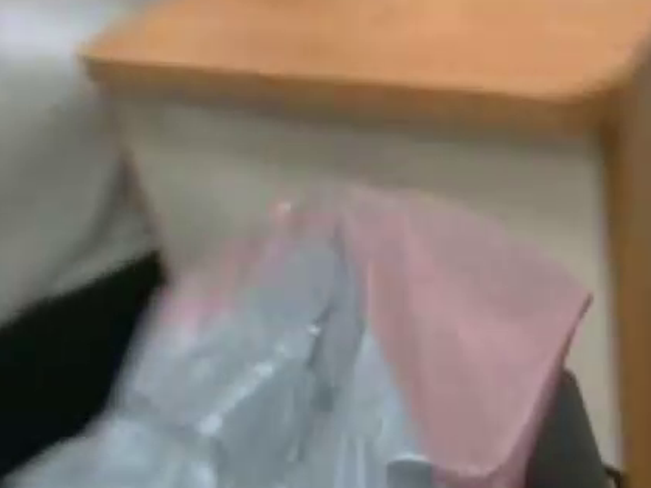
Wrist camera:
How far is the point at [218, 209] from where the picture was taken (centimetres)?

50.3 cm.

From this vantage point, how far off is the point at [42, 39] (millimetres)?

574 mm.

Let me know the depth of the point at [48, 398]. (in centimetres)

59.9 cm.

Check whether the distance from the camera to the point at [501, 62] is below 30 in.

Yes.

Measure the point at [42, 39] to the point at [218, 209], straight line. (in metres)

0.179 m.

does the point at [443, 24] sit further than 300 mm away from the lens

Yes.

